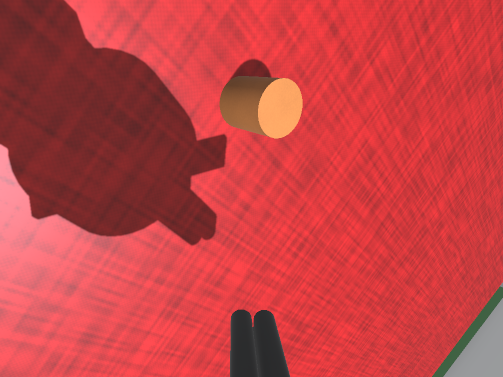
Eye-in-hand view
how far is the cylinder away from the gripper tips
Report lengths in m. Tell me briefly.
0.102 m.
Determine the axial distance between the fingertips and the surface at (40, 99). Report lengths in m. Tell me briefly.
Looks like 0.007 m.
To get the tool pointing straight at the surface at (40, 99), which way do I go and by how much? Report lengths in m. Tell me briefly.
I'd say 0.090 m left and 0.099 m up.
